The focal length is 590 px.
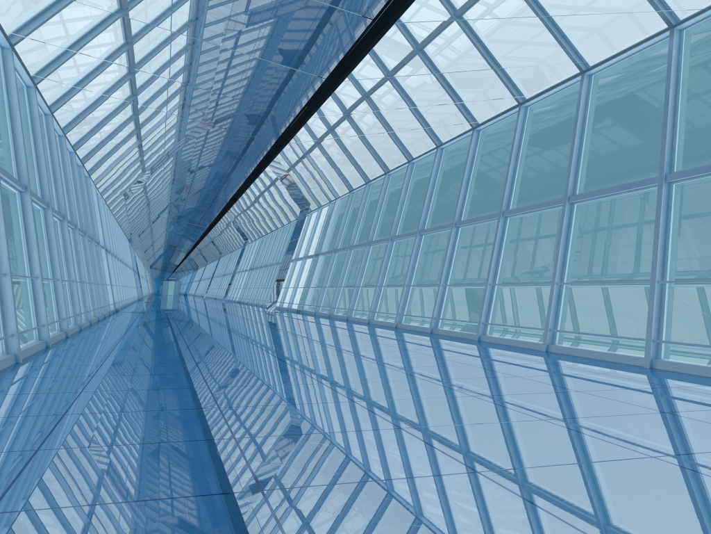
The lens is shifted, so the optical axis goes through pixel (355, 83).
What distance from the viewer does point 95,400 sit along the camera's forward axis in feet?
14.5

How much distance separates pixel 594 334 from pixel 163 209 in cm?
2042

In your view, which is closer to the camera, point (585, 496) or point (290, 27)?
point (585, 496)

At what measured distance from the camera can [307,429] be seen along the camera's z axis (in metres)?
3.56

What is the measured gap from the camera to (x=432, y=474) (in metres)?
2.70

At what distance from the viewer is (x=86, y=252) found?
52.5ft

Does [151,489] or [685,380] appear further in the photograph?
[685,380]

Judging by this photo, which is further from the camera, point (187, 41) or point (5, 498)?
point (187, 41)

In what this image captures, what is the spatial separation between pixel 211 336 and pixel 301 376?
5.50 meters

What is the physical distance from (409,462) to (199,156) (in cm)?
1189

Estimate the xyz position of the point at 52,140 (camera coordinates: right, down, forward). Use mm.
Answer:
(-6673, 1259, 12944)

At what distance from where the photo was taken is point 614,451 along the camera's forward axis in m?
3.13

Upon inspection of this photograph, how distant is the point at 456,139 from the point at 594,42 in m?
6.64

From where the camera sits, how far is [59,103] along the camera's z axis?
12156mm

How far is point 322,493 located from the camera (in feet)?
7.99

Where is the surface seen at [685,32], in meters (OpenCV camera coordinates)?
(29.69, -4.60, 52.87)

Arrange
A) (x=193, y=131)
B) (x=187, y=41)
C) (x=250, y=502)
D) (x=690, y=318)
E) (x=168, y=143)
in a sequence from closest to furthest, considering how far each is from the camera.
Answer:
1. (x=250, y=502)
2. (x=187, y=41)
3. (x=193, y=131)
4. (x=168, y=143)
5. (x=690, y=318)

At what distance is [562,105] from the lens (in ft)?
155

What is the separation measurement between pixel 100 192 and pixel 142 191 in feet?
8.42

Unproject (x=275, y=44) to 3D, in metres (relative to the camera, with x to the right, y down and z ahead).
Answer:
(-1.00, -0.49, 7.42)

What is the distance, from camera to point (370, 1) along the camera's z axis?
601 cm

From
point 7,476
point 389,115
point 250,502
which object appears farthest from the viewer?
point 389,115

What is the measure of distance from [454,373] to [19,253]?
50.5ft
